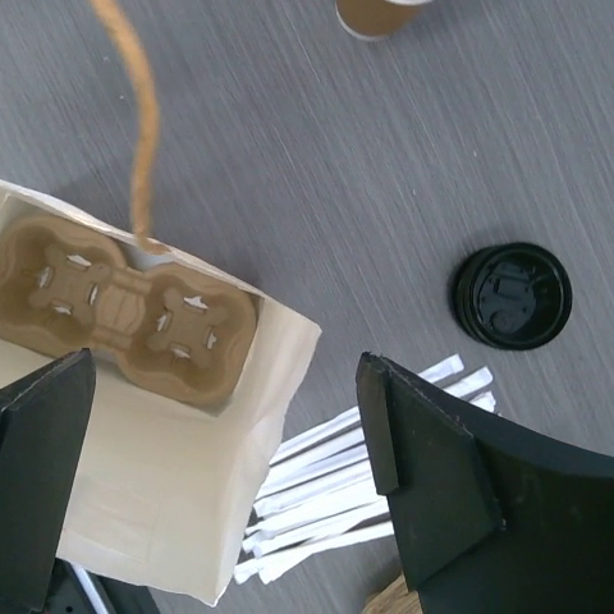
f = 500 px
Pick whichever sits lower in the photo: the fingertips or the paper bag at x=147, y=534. the paper bag at x=147, y=534
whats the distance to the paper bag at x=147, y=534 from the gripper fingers 4.1 inches
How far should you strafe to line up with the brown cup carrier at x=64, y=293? 5.8 inches left
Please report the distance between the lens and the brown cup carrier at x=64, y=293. 17.2 inches
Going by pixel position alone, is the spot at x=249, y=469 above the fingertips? no
